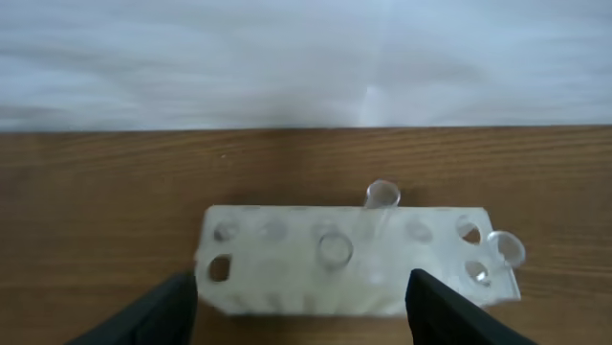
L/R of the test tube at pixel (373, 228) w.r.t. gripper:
right
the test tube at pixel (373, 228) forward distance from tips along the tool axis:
87 mm
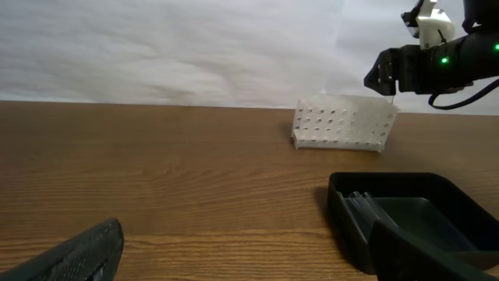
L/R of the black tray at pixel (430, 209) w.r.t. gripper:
right
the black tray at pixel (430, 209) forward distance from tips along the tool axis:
221 mm
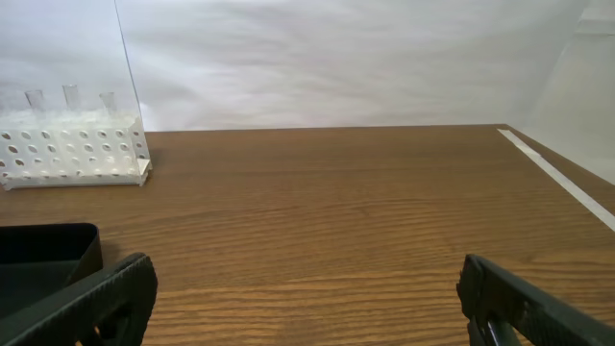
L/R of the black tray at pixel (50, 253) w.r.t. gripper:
left
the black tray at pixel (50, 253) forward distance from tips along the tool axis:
132 mm
